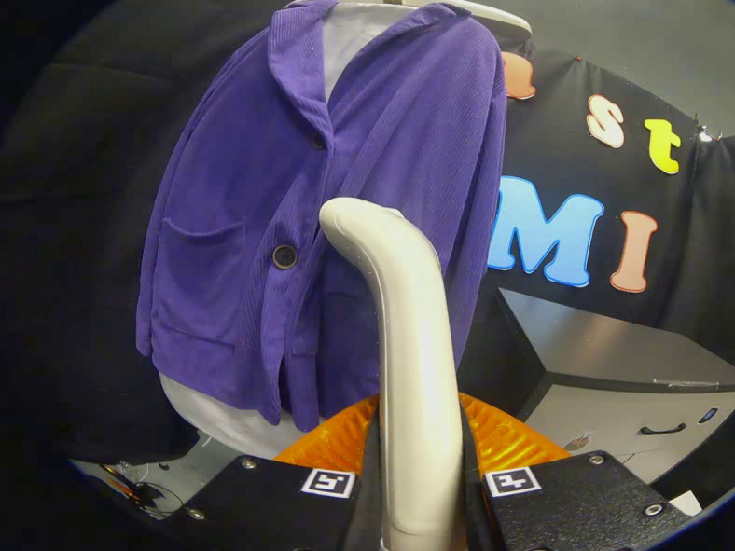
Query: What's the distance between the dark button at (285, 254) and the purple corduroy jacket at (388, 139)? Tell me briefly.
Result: 5.8 in
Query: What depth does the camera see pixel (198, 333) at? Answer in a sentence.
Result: The depth is 11.8 in.
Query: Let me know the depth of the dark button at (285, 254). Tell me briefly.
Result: Close to 10.1 in.
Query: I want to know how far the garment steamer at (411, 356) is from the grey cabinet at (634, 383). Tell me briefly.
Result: Straight line: 11.3 in.
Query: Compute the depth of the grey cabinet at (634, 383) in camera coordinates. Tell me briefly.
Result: 8.1 in, roughly.
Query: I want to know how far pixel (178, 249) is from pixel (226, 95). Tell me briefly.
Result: Roughly 8.1 in.
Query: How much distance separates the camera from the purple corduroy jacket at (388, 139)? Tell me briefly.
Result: About 9.7 in from the camera.
